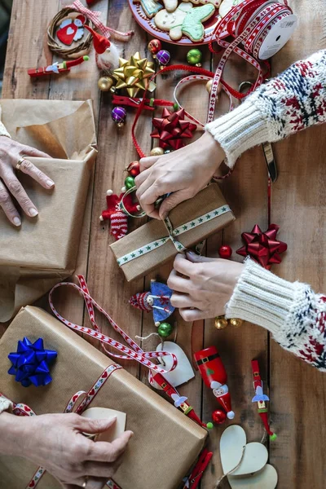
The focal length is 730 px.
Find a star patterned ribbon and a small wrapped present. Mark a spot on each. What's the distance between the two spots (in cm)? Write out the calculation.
Star patterned ribbon: pixel (173, 235), depth: about 104.8 cm
Small wrapped present: pixel (172, 232), depth: about 104.8 cm
Gap in the image plane: about 0.4 cm
Depth gap = 104.8 - 104.8 = 0.0 cm
Total distance = sqrt(gap in the image plane^2 + depth gap^2) = sqrt(0.4^2 + 0.0^2) = 0.4 cm
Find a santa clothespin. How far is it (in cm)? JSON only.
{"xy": [261, 398], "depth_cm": 101.5}
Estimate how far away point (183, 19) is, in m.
1.121
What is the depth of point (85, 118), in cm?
112.8
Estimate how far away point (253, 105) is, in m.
1.011
